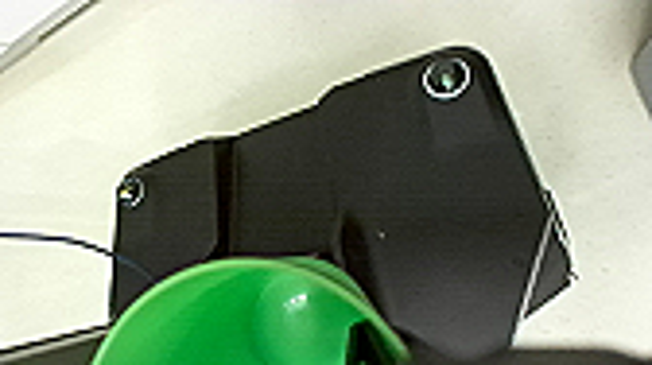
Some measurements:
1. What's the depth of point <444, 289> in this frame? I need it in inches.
14.9 inches
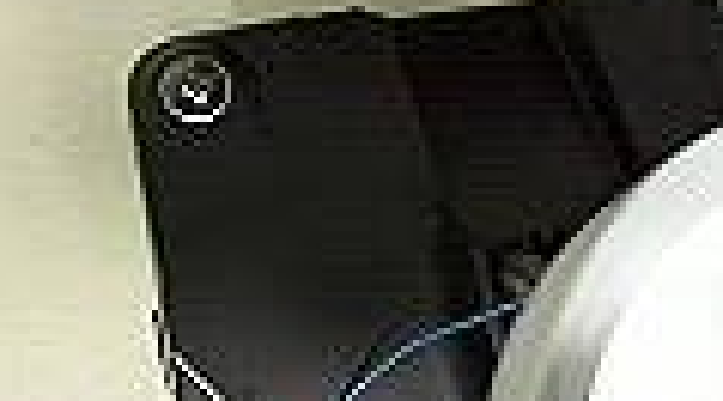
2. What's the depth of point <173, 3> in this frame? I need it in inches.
29.6 inches
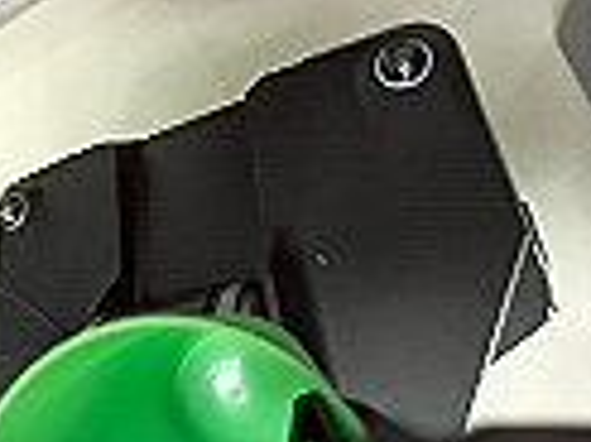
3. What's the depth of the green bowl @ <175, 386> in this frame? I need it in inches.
6.5 inches
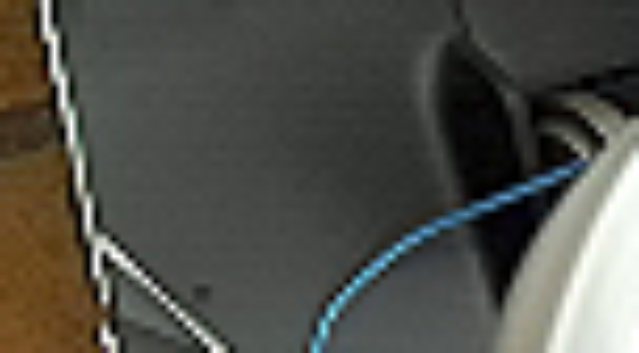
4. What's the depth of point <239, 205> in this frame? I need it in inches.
15.9 inches
